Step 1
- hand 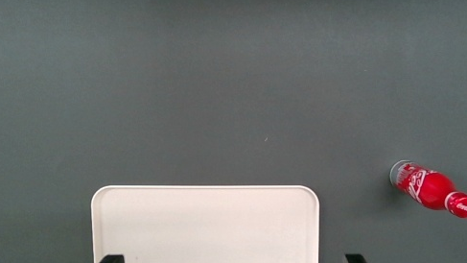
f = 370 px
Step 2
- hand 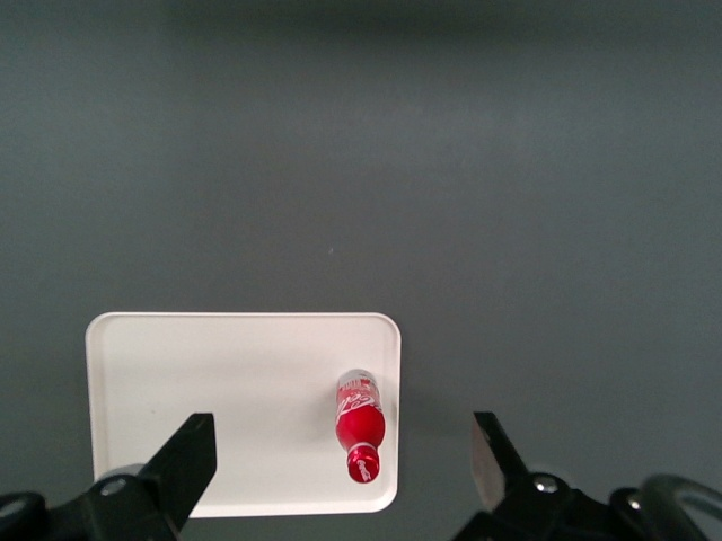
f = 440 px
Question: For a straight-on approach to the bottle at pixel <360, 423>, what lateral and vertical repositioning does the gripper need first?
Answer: 0.2 centimetres right / 13.4 centimetres down

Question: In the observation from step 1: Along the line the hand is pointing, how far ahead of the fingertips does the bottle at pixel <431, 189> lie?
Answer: Approximately 32.2 centimetres

